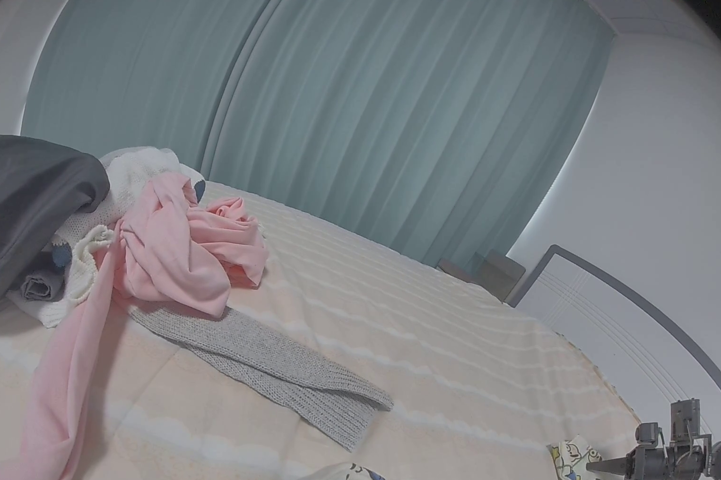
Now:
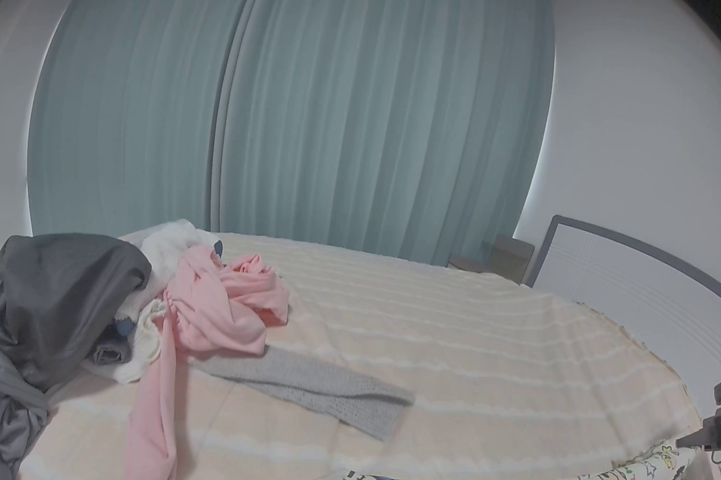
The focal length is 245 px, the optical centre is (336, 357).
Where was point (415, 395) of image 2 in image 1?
[393, 399]
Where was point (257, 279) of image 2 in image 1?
[234, 226]
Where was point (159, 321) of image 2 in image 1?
[100, 253]
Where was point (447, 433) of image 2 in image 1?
[423, 450]
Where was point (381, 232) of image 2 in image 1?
[378, 219]
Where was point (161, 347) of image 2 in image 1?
[93, 286]
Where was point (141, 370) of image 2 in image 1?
[66, 312]
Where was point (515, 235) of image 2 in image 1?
[509, 255]
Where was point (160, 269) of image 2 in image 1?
[122, 193]
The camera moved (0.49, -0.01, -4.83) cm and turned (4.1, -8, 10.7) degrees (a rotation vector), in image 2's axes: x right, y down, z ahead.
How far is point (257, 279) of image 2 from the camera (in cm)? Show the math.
Same point in image 1: (234, 226)
Lens distortion: too large to triangulate
Depth ~ 29.5 cm
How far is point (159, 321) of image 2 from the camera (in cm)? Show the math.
Same point in image 1: (100, 253)
Lens distortion: too large to triangulate
Depth ~ 20.7 cm
